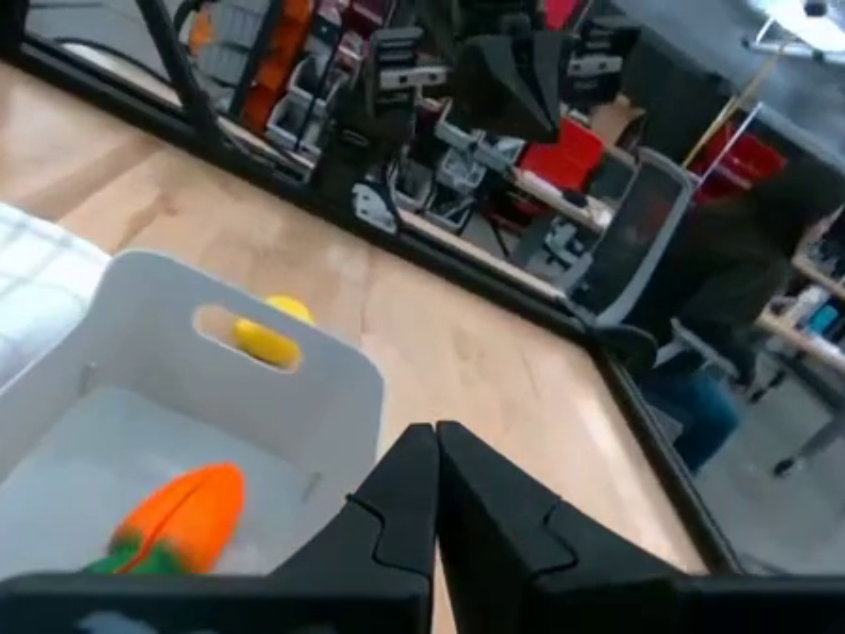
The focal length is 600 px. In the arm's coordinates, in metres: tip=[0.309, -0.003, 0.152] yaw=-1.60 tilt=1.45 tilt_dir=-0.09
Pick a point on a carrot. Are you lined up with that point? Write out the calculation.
Carrot: pixel (185, 519)
Where the gripper would land, going straight down: below the image
Error right in the image ≈ -0.028 m
Error up in the image ≈ 0.090 m
Image right, in the arm's axes = (cos(yaw), sin(yaw)) = (cos(-1.60), sin(-1.60)) = (-0.029, -1.000)
Image up, in the arm's axes = (-sin(yaw), cos(yaw)) = (1.000, -0.029)
Move = error right · image right + error up · image up = -0.028 · (-0.029, -1.000) + 0.090 · (1.000, -0.029) = (0.091, 0.025) m
Goal = tip + move = (0.309, -0.003) + (0.091, 0.025) = (0.400, 0.022) m
Distance to move = √(0.091² + 0.025²) = 0.094 m
Lined up (within 0.02 m)? 0.094 ≥ 0.02, so no
